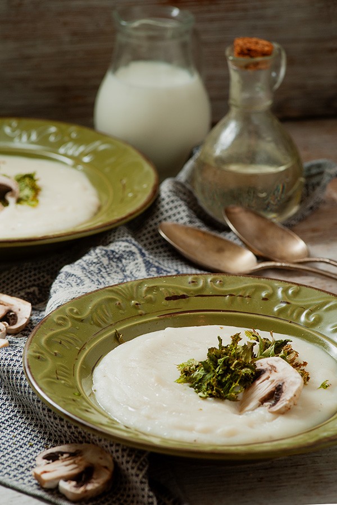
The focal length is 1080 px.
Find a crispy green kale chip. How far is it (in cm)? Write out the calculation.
Location: (235, 366)
Opposite edges: (176, 381), (292, 349)
Apparent span = sqrt((292 - 176)^2 + (381 - 349)^2) = 120 px
Physical span: about 7.5 cm
Depth = focal length * physical span / apparent span = 1080 * 7.5 / 120 = 67.5 cm
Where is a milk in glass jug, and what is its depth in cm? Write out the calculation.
Location: (154, 86)
Opposite edges: (147, 7), (163, 177)
Apparent span = sqrt((163 - 147)^2 + (177 - 7)^2) = 171 px
Physical span: about 16.0 cm
Depth = focal length * physical span / apparent span = 1080 * 16.0 / 171 = 101.1 cm
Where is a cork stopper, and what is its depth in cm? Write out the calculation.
Location: (251, 47)
Opposite edges: (233, 46), (273, 48)
Apparent span = sqrt((273 - 233)^2 + (48 - 46)^2) = 40 px
Physical span: about 3.2 cm
Depth = focal length * physical span / apparent span = 1080 * 3.2 / 40 = 86.4 cm
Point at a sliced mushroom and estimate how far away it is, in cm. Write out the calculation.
Location: (74, 470)
Opposite edges: (35, 468), (112, 472)
Apparent span = sqrt((112 - 35)^2 + (472 - 468)^2) = 77 px
Physical span: about 4.6 cm
Depth = focal length * physical span / apparent span = 1080 * 4.6 / 77 = 64.5 cm
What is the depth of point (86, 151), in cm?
100.5
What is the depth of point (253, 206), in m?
0.915
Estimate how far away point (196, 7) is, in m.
1.131
